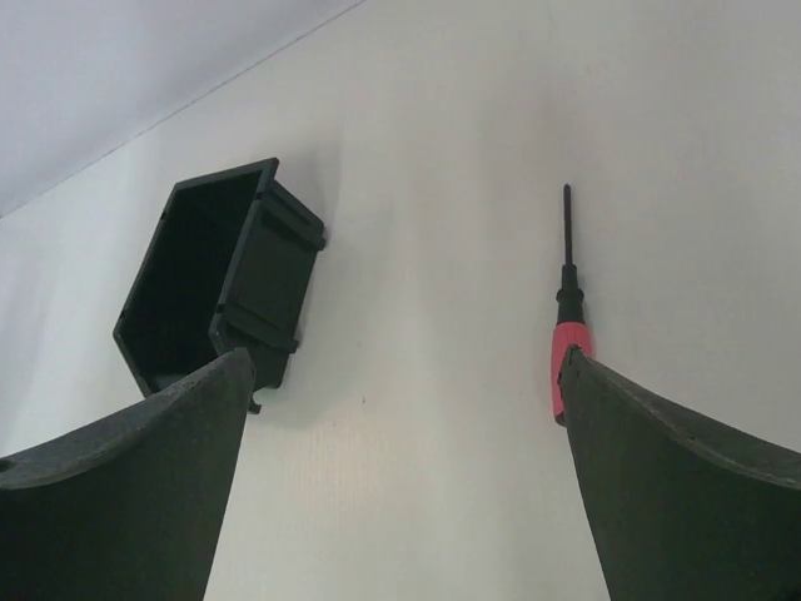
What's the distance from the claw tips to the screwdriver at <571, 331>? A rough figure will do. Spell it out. sixteen centimetres
